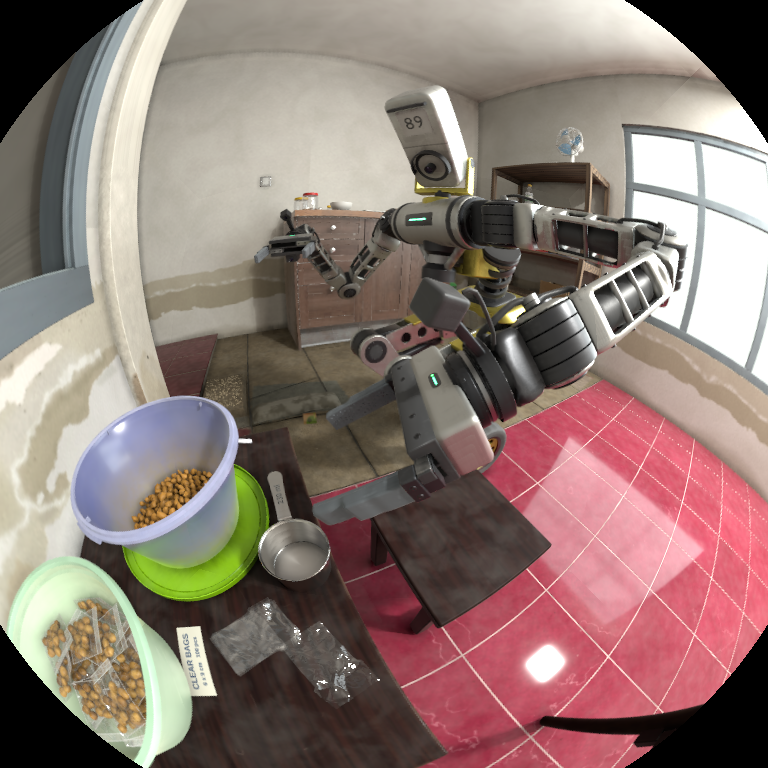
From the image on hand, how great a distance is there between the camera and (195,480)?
337 millimetres

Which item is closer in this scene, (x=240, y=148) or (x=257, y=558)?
(x=257, y=558)

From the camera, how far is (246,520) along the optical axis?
0.315 metres

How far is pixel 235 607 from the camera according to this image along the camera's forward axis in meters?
0.204

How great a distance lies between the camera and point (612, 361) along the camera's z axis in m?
1.542

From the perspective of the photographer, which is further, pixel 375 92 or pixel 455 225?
pixel 375 92

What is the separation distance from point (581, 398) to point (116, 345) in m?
2.110

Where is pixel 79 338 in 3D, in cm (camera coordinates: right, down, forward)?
(-60.9, -9.1, 29.3)

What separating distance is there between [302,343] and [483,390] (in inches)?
69.83

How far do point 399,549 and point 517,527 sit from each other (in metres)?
0.216

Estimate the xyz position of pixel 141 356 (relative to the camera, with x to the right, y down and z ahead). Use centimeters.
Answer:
(-67.8, -7.7, 54.9)

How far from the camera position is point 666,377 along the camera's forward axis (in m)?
1.141

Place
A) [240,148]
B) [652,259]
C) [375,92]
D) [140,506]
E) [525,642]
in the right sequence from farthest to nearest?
[375,92], [240,148], [525,642], [140,506], [652,259]

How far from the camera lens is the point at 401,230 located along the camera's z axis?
662 millimetres

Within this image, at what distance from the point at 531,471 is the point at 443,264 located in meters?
0.785

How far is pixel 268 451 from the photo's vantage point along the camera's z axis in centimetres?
44.4

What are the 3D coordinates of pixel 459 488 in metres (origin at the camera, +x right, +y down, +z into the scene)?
(0.147, 0.203, 0.491)

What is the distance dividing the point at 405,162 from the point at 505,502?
8.708 feet

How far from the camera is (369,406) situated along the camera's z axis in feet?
0.896

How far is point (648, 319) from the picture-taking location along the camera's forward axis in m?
1.221

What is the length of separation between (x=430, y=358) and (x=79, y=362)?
2.107ft

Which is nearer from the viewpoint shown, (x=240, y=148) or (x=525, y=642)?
(x=525, y=642)

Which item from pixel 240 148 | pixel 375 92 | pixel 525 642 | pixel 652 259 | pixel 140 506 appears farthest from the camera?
pixel 375 92
